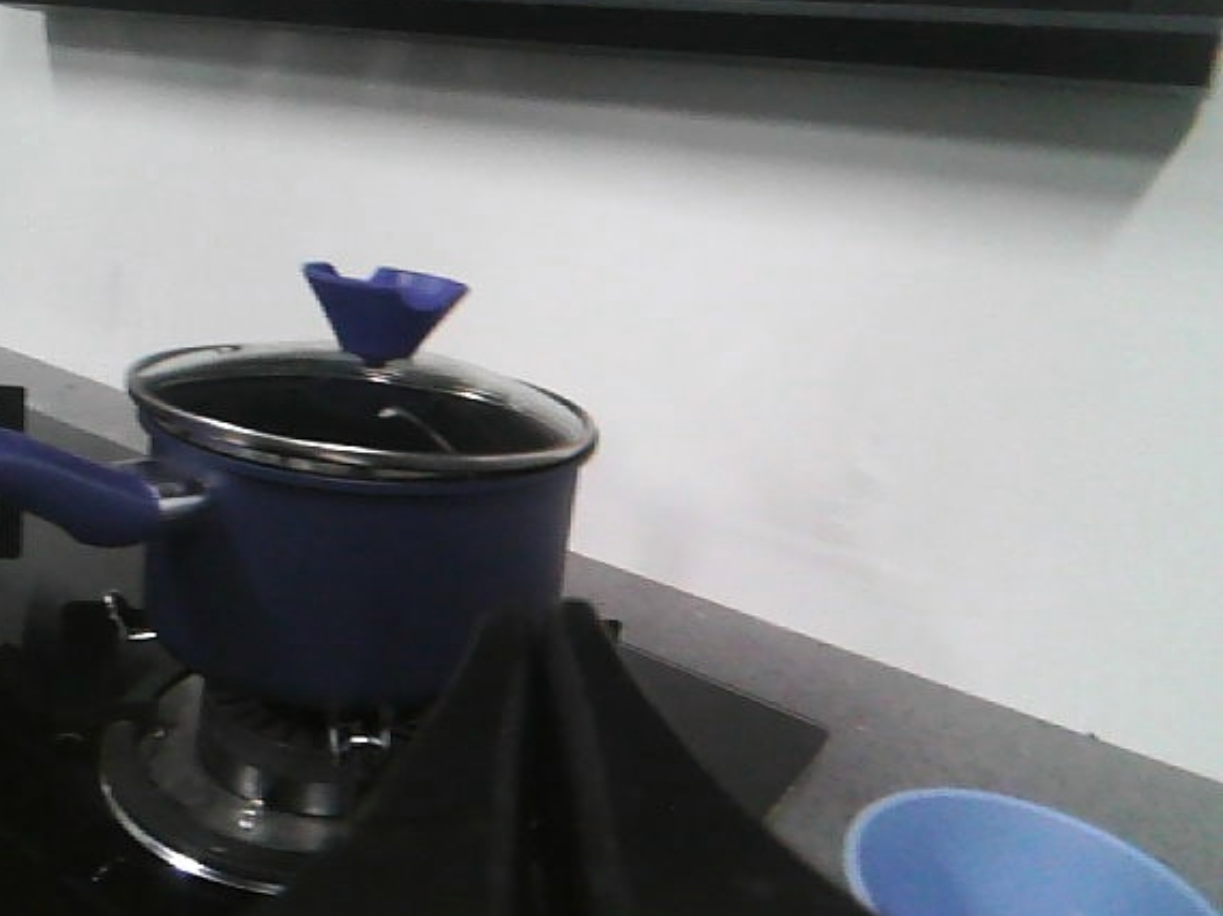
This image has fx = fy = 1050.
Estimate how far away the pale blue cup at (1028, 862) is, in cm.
27.7
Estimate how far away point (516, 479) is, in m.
0.341
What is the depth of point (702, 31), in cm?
53.3
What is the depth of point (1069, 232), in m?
0.512
